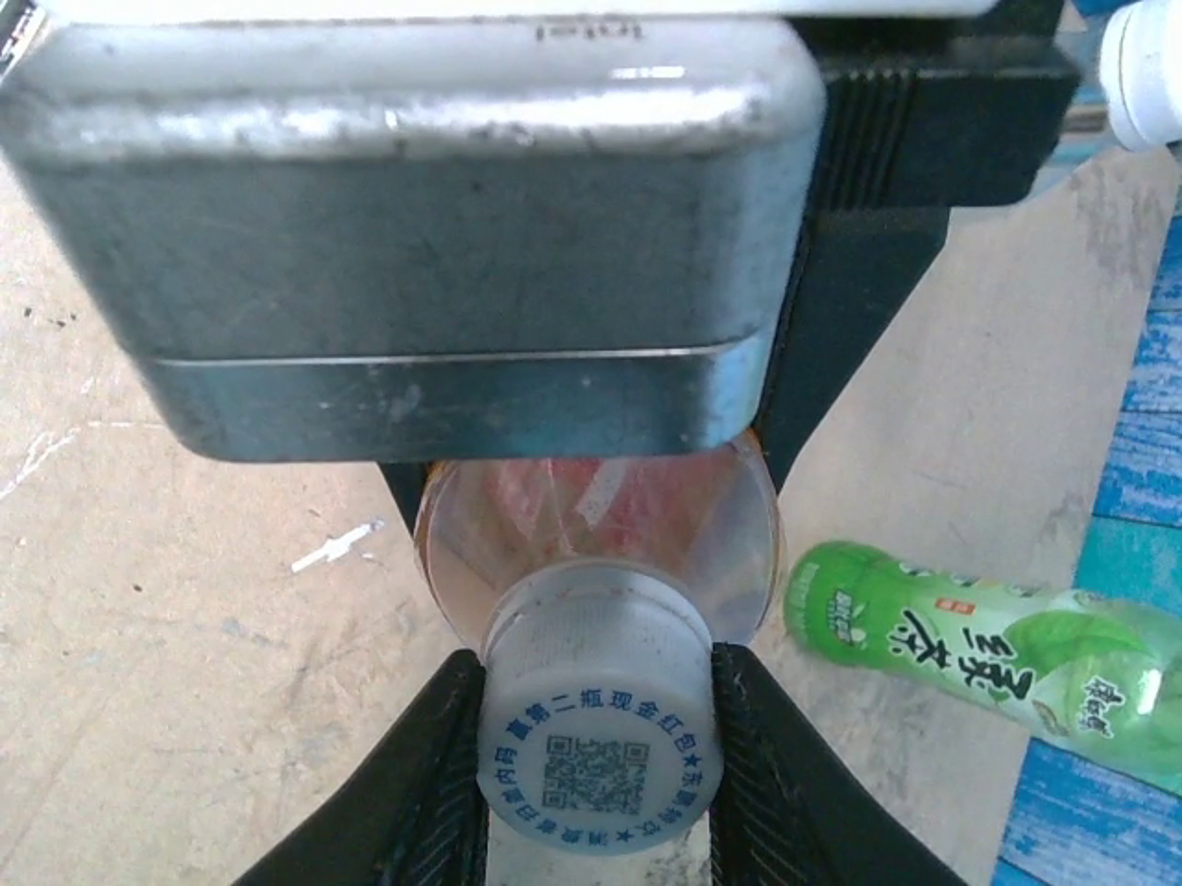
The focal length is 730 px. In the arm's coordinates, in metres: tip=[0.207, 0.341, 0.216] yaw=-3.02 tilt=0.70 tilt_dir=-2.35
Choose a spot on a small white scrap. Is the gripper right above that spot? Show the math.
Small white scrap: pixel (342, 545)
Going straight down, the gripper lands at: (602, 685)
Gap right in the image ≈ 0.015 m (as if seen from straight overhead; perspective puts the point's pixel left of the landing spot)
Gap up in the image ≈ -0.021 m (as if seen from straight overhead; perspective puts the point's pixel above the landing spot)
Image right, in the arm's axes = (cos(yaw), sin(yaw)) = (cos(-3.02), sin(-3.02)) = (-0.993, -0.121)
Image up, in the arm's axes = (-sin(yaw), cos(yaw)) = (0.121, -0.993)
Move = gap right × image right + gap up × image up = 0.015 × (-0.993, -0.121) + (-0.021) × (0.121, -0.993) = (-0.017, 0.019) m
Goal = tip + move = (0.207, 0.341) + (-0.017, 0.019) = (0.190, 0.360) m
Length of the move = √((-0.017)² + 0.019²) = 0.025 m
Lined up (within 0.02 m)? 0.025 ≥ 0.02, so no
